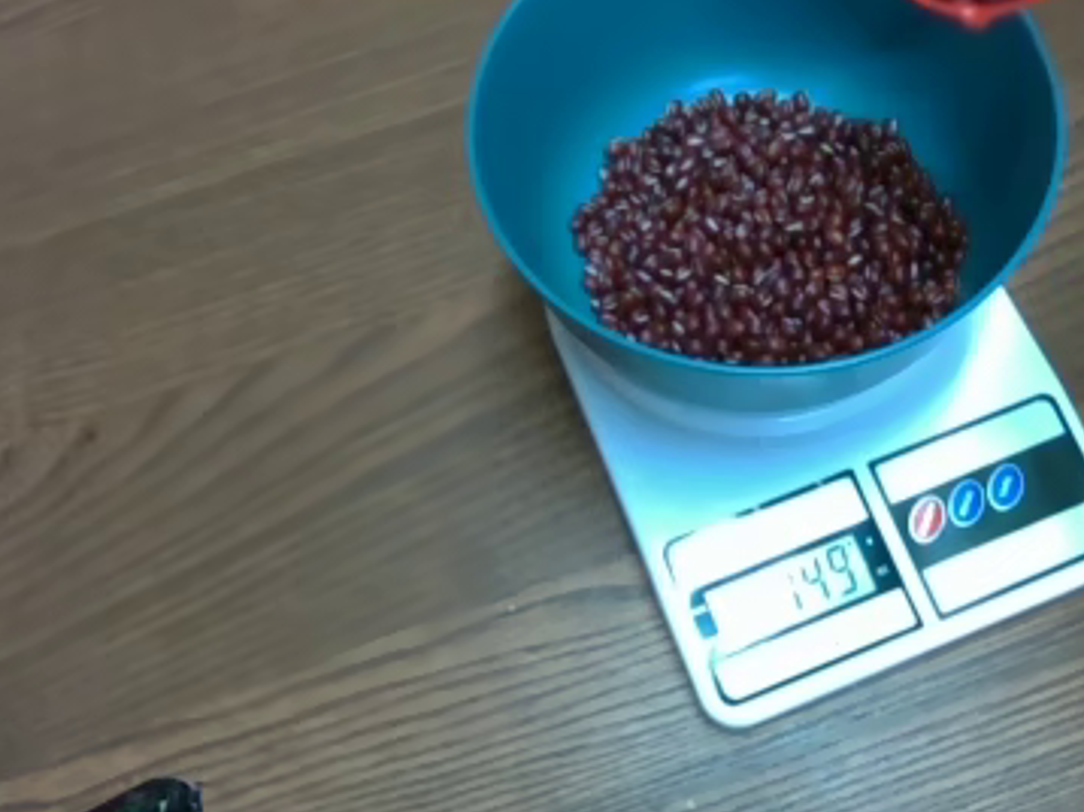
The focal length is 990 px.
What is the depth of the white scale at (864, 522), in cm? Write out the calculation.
Actual size ≈ 15.0 cm
Edge pixels: (634, 529), (1043, 359)
Apparent size = √((1043 − 634)² + (529 − 359)²) = 443 px
Distance from the camera = focal length × actual size ÷ apparent size = 990 × 15.0 ÷ 443 = 33.5 cm
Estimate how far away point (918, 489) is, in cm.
32.3
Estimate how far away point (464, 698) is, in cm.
32.3
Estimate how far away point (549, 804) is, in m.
0.311
